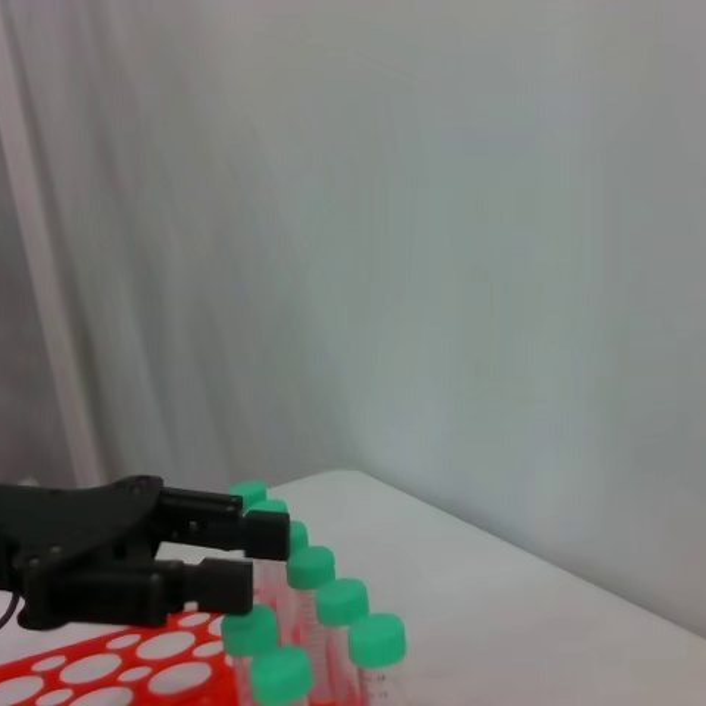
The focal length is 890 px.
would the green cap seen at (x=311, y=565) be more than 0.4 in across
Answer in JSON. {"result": true}
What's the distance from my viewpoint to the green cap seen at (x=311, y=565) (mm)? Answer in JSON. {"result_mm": 380}
